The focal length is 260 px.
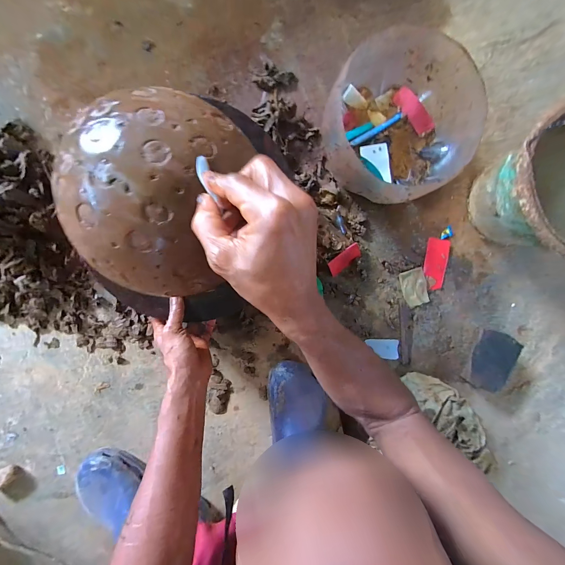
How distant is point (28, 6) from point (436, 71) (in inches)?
27.44

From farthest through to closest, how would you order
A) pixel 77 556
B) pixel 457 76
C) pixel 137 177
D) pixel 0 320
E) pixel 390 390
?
pixel 77 556, pixel 0 320, pixel 457 76, pixel 390 390, pixel 137 177

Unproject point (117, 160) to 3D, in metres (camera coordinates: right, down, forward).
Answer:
(-0.133, -0.099, 0.211)

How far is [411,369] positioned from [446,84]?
0.532 meters

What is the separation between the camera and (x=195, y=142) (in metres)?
0.231

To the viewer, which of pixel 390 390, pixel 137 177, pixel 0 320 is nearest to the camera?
pixel 137 177

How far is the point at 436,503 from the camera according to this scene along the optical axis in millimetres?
219

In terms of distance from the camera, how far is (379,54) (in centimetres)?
42.1

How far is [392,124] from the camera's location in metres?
0.491

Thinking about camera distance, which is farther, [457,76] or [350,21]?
[350,21]

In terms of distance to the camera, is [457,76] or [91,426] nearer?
[457,76]

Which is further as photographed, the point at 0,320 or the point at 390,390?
the point at 0,320

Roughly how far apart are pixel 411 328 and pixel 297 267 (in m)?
0.439

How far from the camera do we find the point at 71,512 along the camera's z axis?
507 millimetres

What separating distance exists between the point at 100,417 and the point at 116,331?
172mm

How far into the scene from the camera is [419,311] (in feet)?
1.772

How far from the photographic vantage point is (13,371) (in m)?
0.477

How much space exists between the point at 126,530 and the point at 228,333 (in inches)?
11.37

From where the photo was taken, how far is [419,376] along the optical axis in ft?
1.720

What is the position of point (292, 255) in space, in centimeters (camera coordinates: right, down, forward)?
(0.7, -2.0, 19.4)

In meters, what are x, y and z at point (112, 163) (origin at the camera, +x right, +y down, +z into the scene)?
(-0.138, -0.096, 0.211)

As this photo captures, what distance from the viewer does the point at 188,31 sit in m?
0.464

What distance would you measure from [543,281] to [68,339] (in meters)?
0.958
